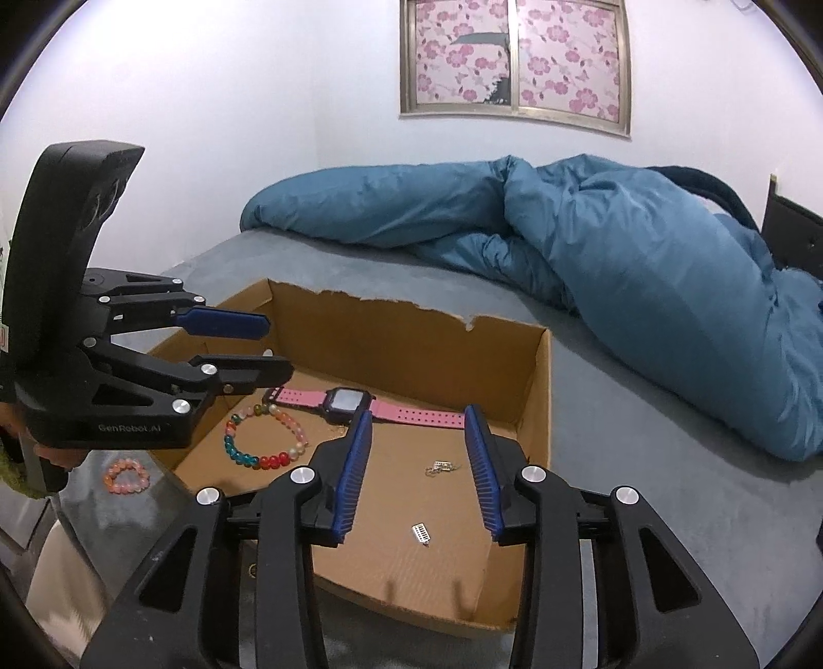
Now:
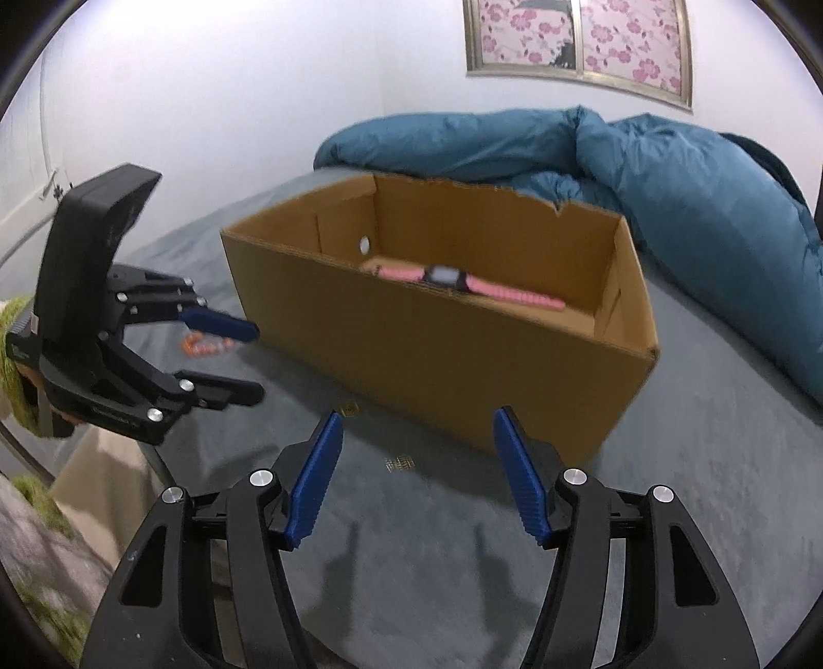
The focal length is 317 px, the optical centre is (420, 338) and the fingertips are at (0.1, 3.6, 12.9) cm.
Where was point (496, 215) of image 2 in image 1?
[400, 330]
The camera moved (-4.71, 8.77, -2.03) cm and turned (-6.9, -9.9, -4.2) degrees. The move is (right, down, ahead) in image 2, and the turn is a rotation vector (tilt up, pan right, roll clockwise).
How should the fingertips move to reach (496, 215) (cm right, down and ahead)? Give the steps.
In image 1: (400, 330)
Lens distortion: too large to triangulate
Depth ≈ 31.1 cm
Right of the camera ≈ 8.0 cm
Down from the camera ≈ -12.9 cm
Offset = (right, down, depth) - fingertips = (8.0, -12.9, 31.1) - (0.1, 3.6, 12.9) = (7.9, -16.5, 18.2) cm
If I closed now, would that point be between the fingertips? no
